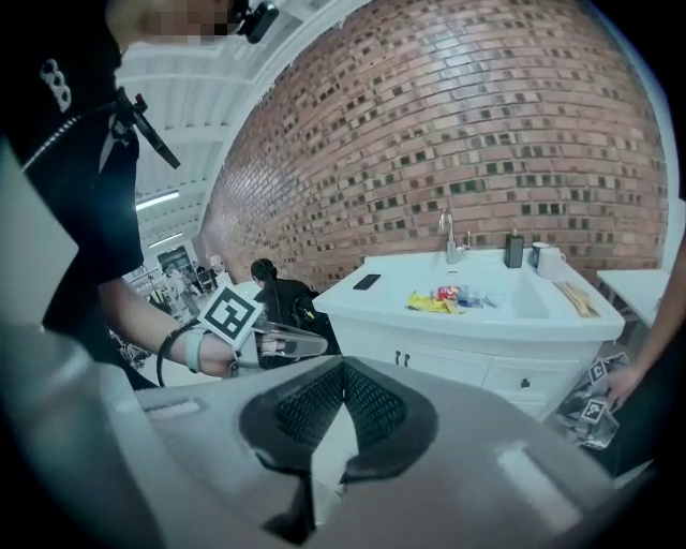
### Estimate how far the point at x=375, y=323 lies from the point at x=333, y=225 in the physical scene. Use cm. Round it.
74 centimetres

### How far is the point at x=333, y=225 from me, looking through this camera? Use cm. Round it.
107 centimetres

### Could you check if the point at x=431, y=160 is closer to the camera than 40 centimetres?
No

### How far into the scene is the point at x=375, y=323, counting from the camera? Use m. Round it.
0.56 metres

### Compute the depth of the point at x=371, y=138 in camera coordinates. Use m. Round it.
0.69 metres

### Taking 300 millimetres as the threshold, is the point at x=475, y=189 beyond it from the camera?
Yes

